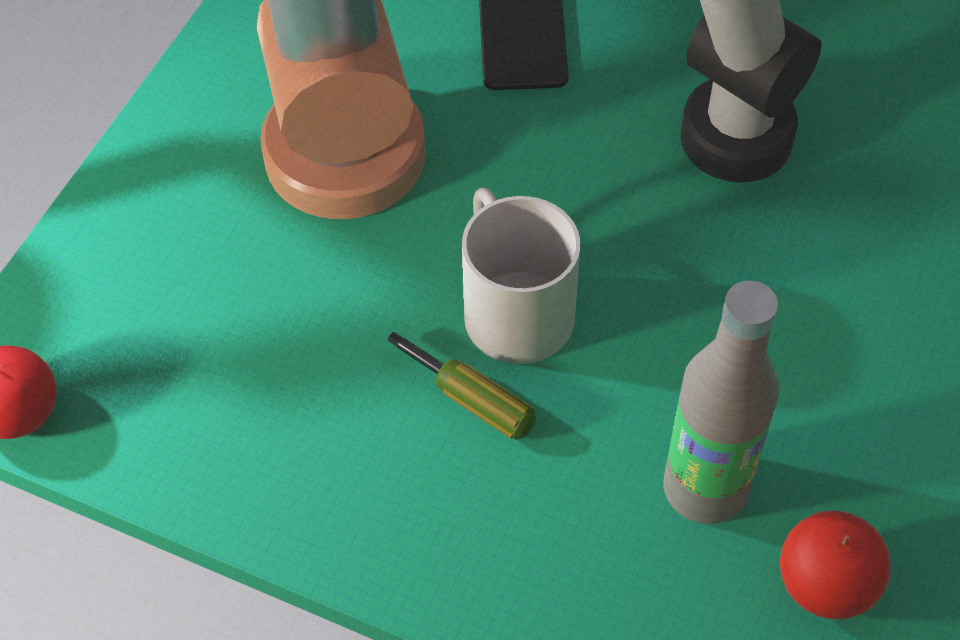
**Can you tell if the screwdriver at 475,392 is more than 100 inches away from the camera? (yes/no)**
no

**I want to know how far the point at 38,280 is from the camera. (in inches)**
~46.6 inches

**Camera distance of the mug at 519,259 (inches)?**
~45.8 inches

**How far into the scene is the point at 320,34, counting from the camera (inches)?**
~42.2 inches

**So how far away from us is the bottle at 724,411 in this picture (inches)?**
~37.2 inches

**Is the point at 609,359 less than 20 inches from the camera? (yes/no)**
no

**Find the depth of the point at 561,15. (in inches)**
~51.9 inches

